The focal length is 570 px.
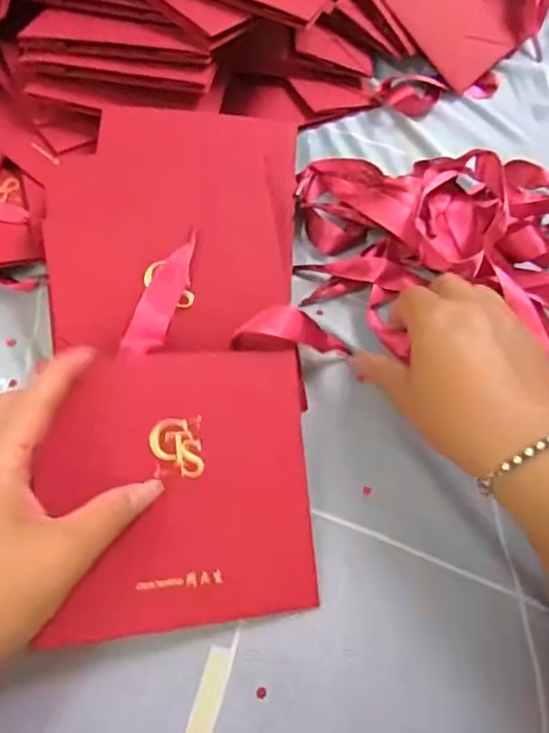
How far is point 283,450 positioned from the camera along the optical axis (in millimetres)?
317

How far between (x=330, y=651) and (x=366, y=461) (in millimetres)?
104

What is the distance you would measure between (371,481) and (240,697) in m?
0.13

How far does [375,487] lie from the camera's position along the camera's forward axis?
0.33m

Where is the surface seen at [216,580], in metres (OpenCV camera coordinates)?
(-0.029, 0.108, 0.290)

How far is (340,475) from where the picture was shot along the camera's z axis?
1.107ft

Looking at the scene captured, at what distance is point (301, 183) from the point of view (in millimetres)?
423

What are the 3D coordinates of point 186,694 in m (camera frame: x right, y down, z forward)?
(-0.043, 0.161, 0.282)

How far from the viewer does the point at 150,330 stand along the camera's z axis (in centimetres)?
33.0

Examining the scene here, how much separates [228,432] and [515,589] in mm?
172

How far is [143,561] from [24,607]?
73 millimetres

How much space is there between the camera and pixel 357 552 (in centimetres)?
30.7

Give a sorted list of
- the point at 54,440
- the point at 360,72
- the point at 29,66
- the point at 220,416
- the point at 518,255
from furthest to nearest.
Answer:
the point at 360,72, the point at 29,66, the point at 518,255, the point at 220,416, the point at 54,440

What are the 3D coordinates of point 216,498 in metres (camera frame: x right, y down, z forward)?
(-0.031, 0.070, 0.305)

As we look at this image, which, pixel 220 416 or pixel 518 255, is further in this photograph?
pixel 518 255

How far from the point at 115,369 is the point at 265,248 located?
123mm

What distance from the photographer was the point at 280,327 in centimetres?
33.6

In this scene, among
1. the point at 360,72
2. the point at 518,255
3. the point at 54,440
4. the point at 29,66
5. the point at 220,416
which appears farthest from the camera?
the point at 360,72

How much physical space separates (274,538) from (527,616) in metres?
0.14

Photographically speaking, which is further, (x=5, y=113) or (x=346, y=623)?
(x=5, y=113)

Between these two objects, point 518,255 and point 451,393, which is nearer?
point 451,393

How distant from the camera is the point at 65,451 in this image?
10.96 inches

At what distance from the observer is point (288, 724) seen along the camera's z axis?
276 millimetres
